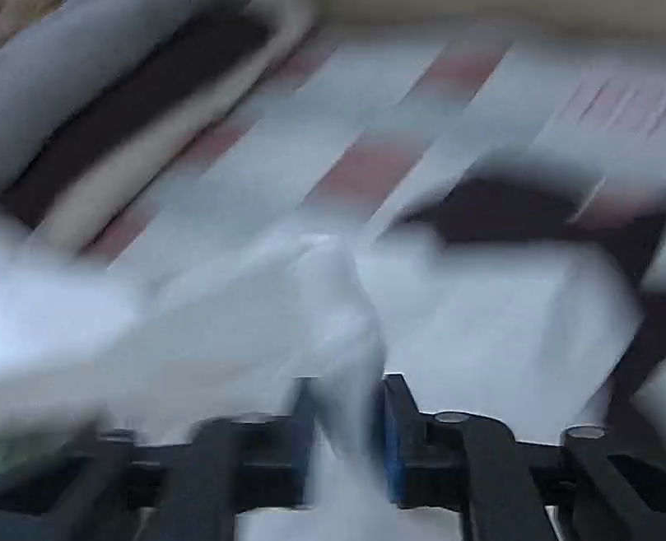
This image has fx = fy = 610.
### Of the point at (585, 0) and the point at (25, 31), which is a longer way from the camera? Use a full sentence.
As for the point at (585, 0) and the point at (25, 31), the farther away is the point at (25, 31).

### How far does the point at (227, 200) lie from the point of view of this shot? Use a full sentence.
Looking through the camera, the point at (227, 200) is about 49.1 cm away.

### What's the range from the camera to the point at (239, 53)? Use a full sentence.
Relative to the camera, the point at (239, 53) sits at a depth of 57.8 cm.

### From this vantage point, how far off is the point at (328, 209)? Use a full sentence.
The point at (328, 209) has a depth from the camera of 43.4 cm.

### the point at (94, 150) further than 80 cm from cam
No

### I want to know how far the point at (647, 498) is from the camera. Use a full sentence.
The photo places the point at (647, 498) at a depth of 7.4 cm.

